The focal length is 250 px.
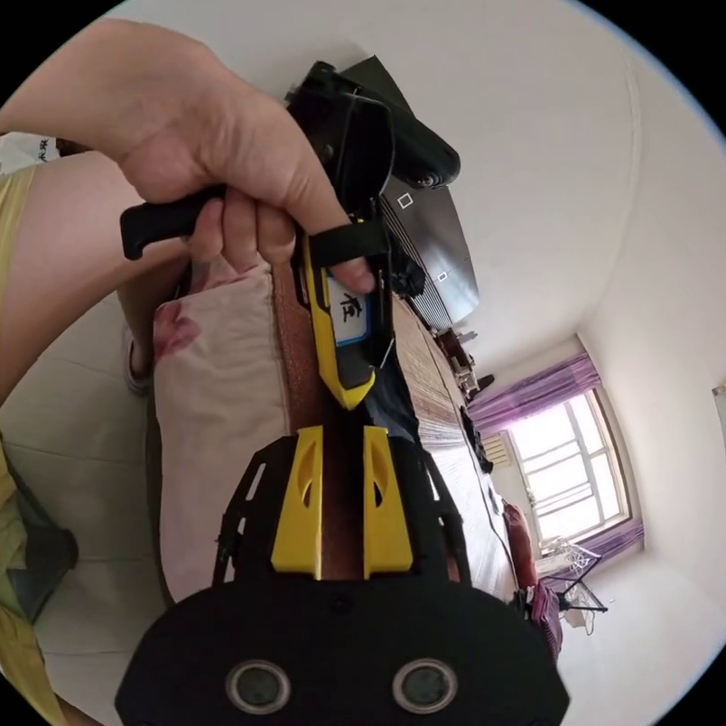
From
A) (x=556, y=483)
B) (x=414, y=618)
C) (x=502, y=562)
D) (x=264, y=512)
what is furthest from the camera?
(x=556, y=483)

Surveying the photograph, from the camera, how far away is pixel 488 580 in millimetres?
585

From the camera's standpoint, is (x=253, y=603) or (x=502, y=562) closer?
(x=253, y=603)

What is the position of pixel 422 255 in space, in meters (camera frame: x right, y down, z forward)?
(0.411, -0.740, 1.676)

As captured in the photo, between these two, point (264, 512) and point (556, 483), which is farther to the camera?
point (556, 483)

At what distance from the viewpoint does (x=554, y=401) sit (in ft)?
12.308

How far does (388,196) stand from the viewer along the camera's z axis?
4.050 ft

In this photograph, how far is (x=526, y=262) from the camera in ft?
6.736

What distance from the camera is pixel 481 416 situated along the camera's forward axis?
4267mm

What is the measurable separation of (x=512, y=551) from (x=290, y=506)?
1809 mm

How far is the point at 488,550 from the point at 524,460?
4220 millimetres

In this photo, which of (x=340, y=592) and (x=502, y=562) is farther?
(x=502, y=562)

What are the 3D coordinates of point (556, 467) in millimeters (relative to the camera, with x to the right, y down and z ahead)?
(3635, 1765, 3684)

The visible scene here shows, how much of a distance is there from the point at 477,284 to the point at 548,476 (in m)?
3.920

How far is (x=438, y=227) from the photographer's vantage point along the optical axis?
5.008 ft

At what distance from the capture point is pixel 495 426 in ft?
13.521

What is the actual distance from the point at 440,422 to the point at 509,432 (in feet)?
13.838

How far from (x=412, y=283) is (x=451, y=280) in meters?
1.013

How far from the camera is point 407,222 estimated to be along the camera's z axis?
1417 mm

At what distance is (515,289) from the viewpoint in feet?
7.849

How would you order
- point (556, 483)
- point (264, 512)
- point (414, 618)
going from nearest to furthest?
point (414, 618)
point (264, 512)
point (556, 483)

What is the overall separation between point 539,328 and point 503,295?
4.850ft

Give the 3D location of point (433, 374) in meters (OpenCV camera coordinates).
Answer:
(0.347, 0.050, 1.222)
